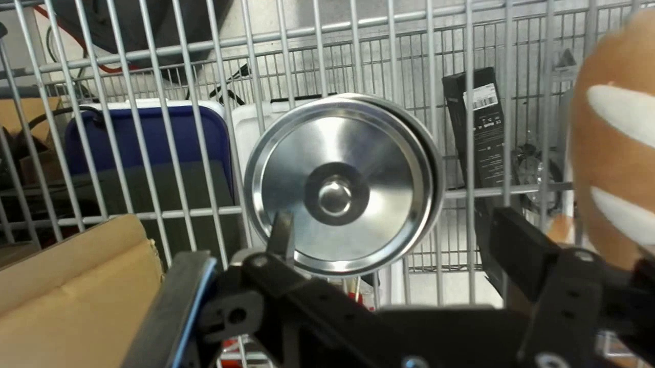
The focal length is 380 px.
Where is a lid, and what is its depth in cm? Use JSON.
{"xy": [340, 169], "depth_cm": 21.3}
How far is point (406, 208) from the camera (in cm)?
21.2
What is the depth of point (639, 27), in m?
0.170
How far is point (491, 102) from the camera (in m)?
0.670
